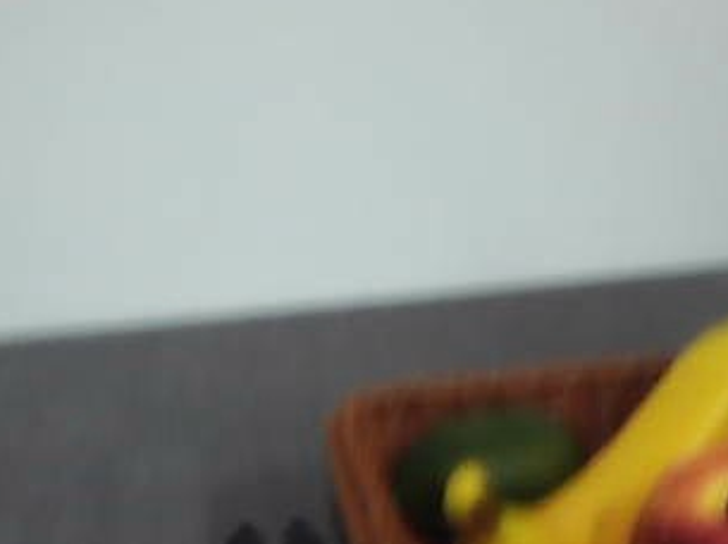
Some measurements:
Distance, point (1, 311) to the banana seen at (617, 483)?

18.6 inches

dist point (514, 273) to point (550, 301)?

1.7 inches

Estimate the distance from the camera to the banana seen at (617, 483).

16.6 inches

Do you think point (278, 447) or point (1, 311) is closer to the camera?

Point (278, 447)

